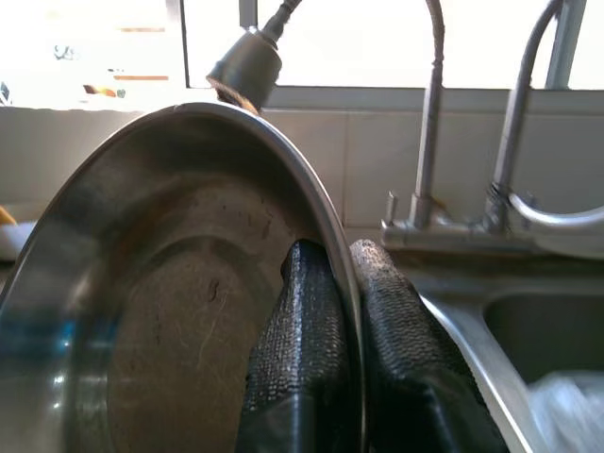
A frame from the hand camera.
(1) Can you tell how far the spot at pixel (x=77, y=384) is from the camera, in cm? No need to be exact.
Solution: Around 17 cm.
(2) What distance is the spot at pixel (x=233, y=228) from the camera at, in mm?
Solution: Around 148 mm.
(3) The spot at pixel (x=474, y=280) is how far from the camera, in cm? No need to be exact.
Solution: Around 45 cm.
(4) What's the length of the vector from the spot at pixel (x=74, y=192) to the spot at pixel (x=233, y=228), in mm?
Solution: Around 73 mm.
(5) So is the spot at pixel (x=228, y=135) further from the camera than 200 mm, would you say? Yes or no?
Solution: No.
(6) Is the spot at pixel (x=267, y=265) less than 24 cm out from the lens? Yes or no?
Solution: Yes.
